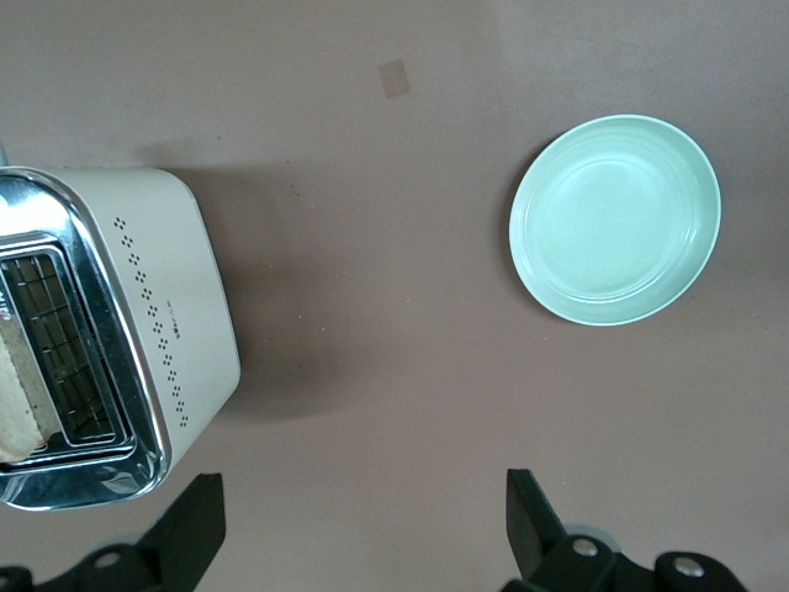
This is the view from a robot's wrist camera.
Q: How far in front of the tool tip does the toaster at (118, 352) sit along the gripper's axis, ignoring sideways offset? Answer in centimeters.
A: 16.1 cm
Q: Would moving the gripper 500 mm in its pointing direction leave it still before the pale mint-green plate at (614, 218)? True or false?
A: False
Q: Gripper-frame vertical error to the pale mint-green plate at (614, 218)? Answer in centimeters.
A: Up: 11.6 cm
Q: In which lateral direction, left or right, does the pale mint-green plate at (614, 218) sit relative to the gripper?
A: Right
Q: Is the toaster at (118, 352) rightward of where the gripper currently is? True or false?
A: False
